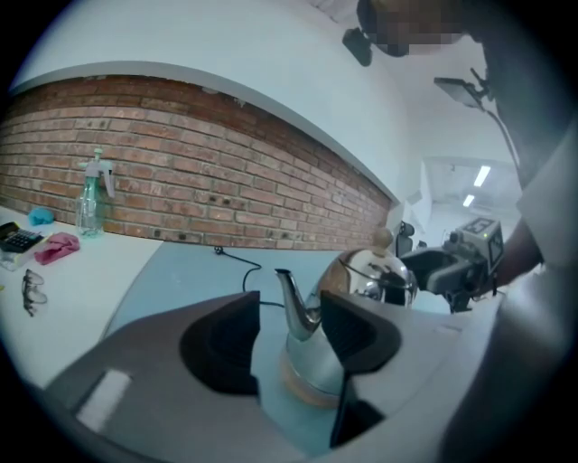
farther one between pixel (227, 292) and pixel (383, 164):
pixel (383, 164)
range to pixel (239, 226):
59.8 cm
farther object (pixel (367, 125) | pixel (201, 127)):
pixel (367, 125)
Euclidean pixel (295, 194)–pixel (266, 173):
19.5 cm
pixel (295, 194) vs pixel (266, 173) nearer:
pixel (266, 173)
